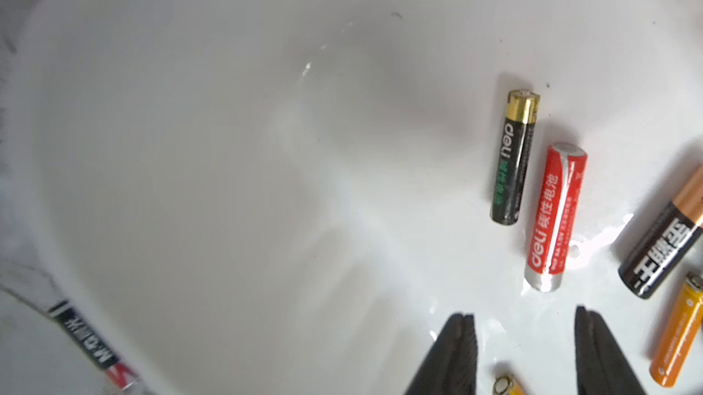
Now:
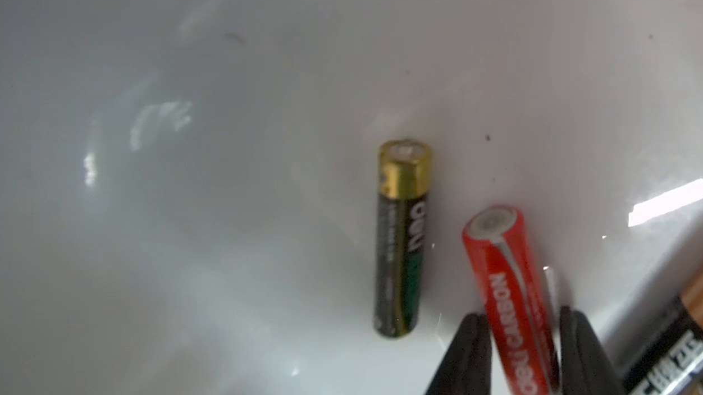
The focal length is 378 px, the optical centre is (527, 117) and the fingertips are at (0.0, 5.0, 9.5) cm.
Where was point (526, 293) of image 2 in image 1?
[566, 192]
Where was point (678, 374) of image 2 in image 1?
[669, 250]
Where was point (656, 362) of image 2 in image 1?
[654, 243]
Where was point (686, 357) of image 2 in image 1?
[674, 236]
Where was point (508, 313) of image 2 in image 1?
[549, 202]
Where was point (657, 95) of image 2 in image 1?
[657, 60]
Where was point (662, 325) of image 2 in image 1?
[660, 220]
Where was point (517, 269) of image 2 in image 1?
[566, 176]
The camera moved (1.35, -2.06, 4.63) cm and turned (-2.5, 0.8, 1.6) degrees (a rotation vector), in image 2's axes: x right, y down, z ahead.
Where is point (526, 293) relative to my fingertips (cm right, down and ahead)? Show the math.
Match in image 1: (566, 192)
Lens distortion: small
Without the rotation = (566, 192) rotated by (2.5, -0.8, -1.6) degrees = (562, 174)
Parallax in y = 174 - 293 = -119 px
Pixels from centre = 174 - 117 = 57 px
Depth = (focal length × move down - pixels from centre × move ahead) / parallax = (378 × (-2.06) - 57 × 4.63) / (-119) = (-778.68 - 263.91) / (-119) = -1042.59 / (-119) = 8.8 cm
Right of the camera ≈ 0.0 cm
Down from the camera ≈ 3.8 cm
Offset = (right, down, depth) - fingertips = (0.0, 3.8, 8.8) - (0.0, 5.0, 9.5) = (0.0, -1.2, -0.7) cm
Between the fingers? maybe
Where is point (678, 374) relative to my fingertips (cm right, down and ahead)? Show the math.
Match in image 1: (669, 250)
Lens distortion: small
Without the rotation = (669, 250) rotated by (2.5, -0.8, -1.6) degrees = (664, 227)
Parallax in y = 227 - 374 = -147 px
Pixels from centre = 227 - 117 = 110 px
Depth = (focal length × move down - pixels from centre × move ahead) / parallax = (378 × (-2.06) - 110 × 4.63) / (-147) = (-778.68 - 509.3) / (-147) = -1287.98 / (-147) = 8.8 cm
Right of the camera ≈ 3.5 cm
Down from the camera ≈ 5.6 cm
Offset = (right, down, depth) - fingertips = (3.5, 5.6, 8.8) - (0.0, 5.0, 9.5) = (3.5, 0.6, -0.7) cm
Between the fingers? maybe
